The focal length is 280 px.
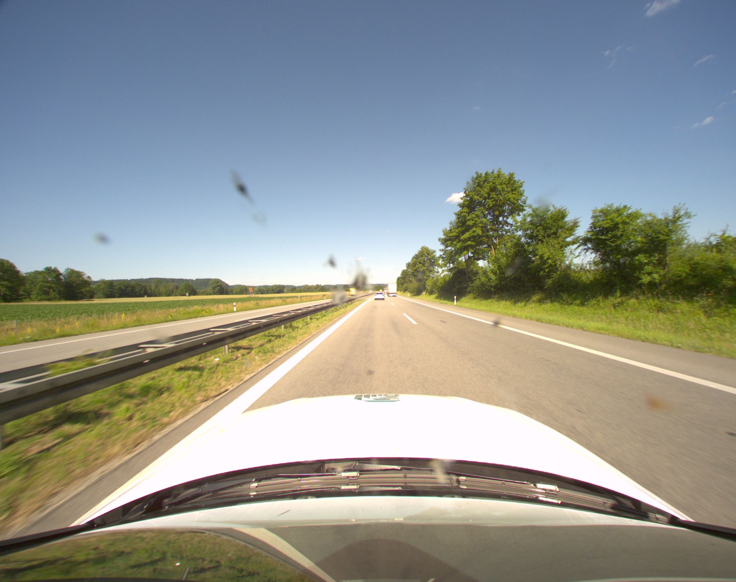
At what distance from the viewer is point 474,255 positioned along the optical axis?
3178cm

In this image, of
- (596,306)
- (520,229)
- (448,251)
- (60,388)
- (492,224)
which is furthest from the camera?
(448,251)

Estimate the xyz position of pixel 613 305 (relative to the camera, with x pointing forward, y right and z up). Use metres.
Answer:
(14.13, 12.31, -0.80)

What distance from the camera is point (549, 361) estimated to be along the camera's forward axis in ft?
19.3

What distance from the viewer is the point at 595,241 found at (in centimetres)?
1479

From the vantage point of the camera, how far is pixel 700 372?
500cm

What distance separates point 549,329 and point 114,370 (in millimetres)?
12320

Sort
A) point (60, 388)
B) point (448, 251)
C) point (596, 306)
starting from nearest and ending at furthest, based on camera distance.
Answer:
1. point (60, 388)
2. point (596, 306)
3. point (448, 251)

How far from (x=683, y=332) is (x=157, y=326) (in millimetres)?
24186

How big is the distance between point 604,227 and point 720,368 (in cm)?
1133

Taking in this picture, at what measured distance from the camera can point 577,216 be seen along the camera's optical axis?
21024 mm

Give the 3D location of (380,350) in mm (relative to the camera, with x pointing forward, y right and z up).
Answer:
(7098, 202, -1553)

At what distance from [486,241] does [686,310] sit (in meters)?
22.2

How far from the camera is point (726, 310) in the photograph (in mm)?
9440

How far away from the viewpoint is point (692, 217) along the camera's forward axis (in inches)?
444

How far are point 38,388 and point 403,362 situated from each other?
16.7ft

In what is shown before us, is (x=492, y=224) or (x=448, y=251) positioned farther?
(x=448, y=251)

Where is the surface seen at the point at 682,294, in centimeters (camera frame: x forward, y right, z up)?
(1138, 1278, -22)

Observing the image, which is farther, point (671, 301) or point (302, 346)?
point (671, 301)

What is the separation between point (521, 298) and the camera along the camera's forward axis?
2329cm

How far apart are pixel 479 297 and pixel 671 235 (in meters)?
19.1

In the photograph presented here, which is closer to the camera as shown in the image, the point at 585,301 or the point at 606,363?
the point at 606,363

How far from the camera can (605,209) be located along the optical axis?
14.1 meters
